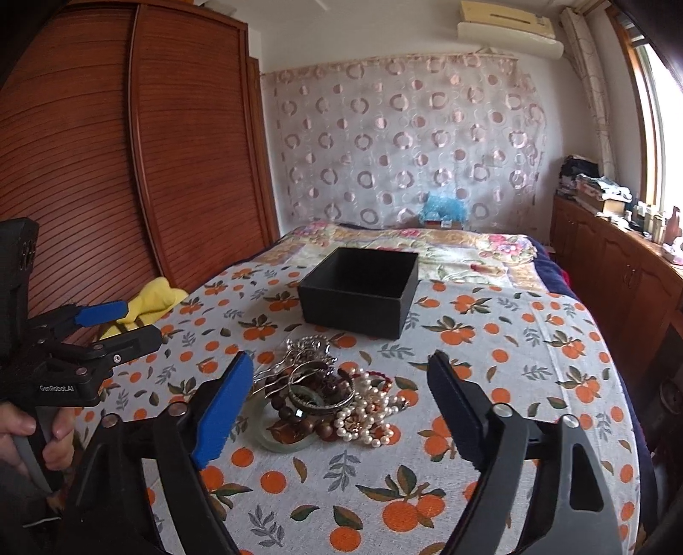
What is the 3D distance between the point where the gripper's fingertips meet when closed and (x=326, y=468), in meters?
0.115

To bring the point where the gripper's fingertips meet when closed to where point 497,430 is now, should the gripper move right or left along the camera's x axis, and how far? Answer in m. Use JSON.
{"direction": "right", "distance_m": 0.048}

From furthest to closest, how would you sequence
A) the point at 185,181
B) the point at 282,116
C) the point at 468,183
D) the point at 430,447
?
the point at 282,116 → the point at 468,183 → the point at 185,181 → the point at 430,447

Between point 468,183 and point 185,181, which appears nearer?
point 185,181

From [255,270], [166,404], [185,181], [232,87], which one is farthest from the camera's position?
[232,87]

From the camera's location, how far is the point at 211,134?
942 millimetres

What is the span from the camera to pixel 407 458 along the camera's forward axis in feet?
0.562

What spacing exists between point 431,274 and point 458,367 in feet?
2.688

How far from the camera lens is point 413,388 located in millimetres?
233

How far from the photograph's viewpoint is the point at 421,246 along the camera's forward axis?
1288 millimetres

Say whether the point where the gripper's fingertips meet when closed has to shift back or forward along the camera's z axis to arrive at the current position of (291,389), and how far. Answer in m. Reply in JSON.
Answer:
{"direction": "forward", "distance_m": 0.091}

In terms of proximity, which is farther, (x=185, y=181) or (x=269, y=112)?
(x=269, y=112)

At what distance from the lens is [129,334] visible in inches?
4.86

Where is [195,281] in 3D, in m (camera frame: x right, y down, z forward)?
(-0.619, -0.027, 1.006)

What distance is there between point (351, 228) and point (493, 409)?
60.35 inches

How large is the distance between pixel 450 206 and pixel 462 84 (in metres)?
1.028

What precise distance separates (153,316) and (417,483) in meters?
0.726

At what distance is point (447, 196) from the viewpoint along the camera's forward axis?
6.291 feet

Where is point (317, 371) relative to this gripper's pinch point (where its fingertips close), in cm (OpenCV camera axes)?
(-2.3, 4.5, 11.8)

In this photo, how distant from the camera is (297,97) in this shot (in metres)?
1.827

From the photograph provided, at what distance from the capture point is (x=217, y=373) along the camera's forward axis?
0.273 meters

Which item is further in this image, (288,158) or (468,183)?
(288,158)

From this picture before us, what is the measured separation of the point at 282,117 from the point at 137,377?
237.2cm

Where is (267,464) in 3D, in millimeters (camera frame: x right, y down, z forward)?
(-60, 146, 176)

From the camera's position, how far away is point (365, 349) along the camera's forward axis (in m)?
0.290

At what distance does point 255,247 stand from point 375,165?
1.215m

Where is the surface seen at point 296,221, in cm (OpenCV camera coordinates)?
(-41.2, -63.1, 243.7)
